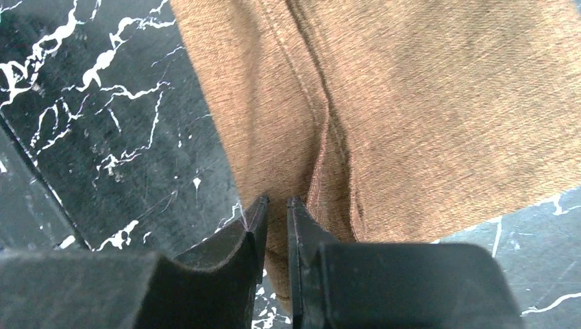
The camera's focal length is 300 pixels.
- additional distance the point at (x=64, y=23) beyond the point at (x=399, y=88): 3.8cm
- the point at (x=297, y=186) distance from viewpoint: 16.0cm
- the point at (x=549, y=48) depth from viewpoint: 13.1cm
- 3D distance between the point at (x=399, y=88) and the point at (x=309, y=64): 4.8cm
